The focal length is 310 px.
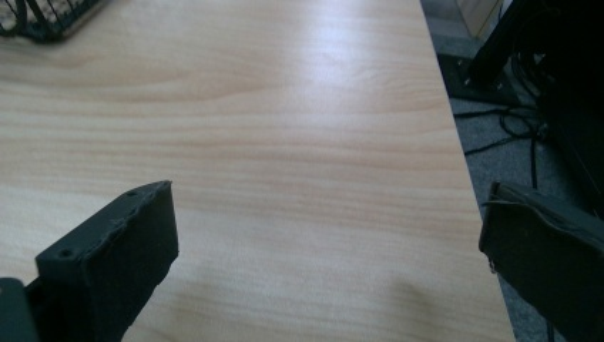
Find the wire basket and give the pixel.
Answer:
[43,17]

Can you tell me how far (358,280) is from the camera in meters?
0.111

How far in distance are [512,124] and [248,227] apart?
1435 millimetres

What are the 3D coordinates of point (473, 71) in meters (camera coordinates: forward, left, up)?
(1.348, -0.755, 0.432)

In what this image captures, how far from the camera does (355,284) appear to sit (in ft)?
0.361

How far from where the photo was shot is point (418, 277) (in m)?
0.114

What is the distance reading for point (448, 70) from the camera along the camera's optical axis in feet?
4.551

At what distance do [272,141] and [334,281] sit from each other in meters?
0.069

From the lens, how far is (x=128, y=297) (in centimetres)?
6.5

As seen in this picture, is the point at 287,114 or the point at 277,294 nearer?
the point at 277,294

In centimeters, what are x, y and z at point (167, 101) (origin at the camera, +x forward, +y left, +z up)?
(15.5, 6.7, 3.5)

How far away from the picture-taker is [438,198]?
136 millimetres

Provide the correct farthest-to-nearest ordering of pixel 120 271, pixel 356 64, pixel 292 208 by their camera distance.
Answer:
1. pixel 356 64
2. pixel 292 208
3. pixel 120 271

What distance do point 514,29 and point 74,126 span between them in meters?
1.443

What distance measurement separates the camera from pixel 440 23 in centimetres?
166.8

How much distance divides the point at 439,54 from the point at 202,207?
63.24 inches

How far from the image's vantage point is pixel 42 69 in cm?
16.1

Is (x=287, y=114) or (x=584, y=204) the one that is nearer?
(x=287, y=114)
